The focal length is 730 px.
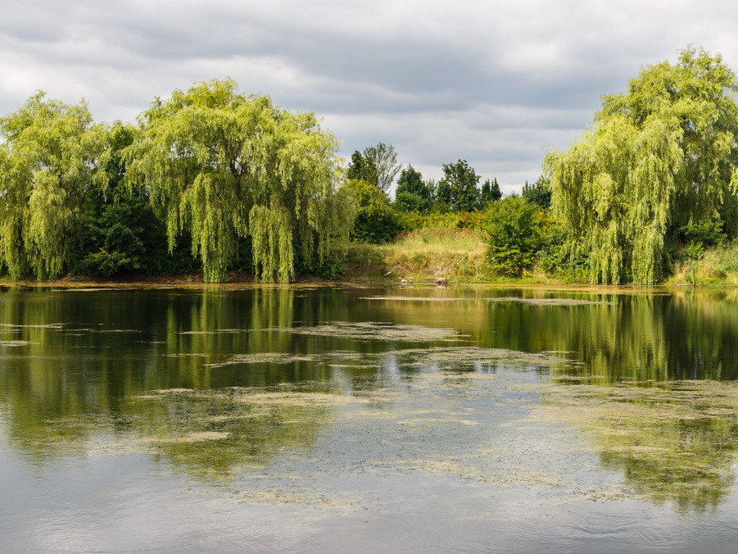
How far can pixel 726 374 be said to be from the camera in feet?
35.4

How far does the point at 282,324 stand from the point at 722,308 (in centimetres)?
1448

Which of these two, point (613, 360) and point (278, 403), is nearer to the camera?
point (278, 403)

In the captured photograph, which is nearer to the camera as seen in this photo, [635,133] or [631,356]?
[631,356]

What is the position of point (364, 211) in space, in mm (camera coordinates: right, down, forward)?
(-351, -4684, 52566)

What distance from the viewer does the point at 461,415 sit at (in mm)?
8017

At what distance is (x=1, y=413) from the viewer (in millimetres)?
7990

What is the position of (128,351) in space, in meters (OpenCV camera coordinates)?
(-4.28, 1.32, 13.02)

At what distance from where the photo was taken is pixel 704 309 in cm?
2312

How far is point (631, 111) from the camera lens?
42.4m

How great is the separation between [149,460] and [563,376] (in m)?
6.44

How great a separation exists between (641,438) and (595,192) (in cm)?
3352

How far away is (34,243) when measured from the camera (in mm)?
40741

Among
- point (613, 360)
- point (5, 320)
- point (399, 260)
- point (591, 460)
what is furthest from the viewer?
point (399, 260)

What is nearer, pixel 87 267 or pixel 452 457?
pixel 452 457

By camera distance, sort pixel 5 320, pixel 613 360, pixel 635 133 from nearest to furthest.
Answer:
pixel 613 360, pixel 5 320, pixel 635 133

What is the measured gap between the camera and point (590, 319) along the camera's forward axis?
1976 cm

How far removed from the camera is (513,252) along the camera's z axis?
146 feet

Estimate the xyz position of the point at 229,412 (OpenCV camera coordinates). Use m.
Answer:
(-1.53, 1.49, 8.02)

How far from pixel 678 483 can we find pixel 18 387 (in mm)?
7941

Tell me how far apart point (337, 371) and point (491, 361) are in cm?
279

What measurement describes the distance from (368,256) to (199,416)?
128 ft

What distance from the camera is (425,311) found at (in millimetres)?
22615
